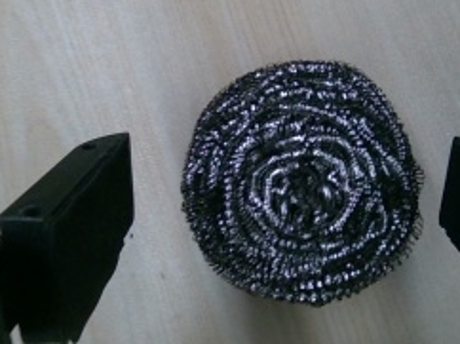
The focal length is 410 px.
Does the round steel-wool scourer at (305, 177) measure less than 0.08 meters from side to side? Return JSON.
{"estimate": true}
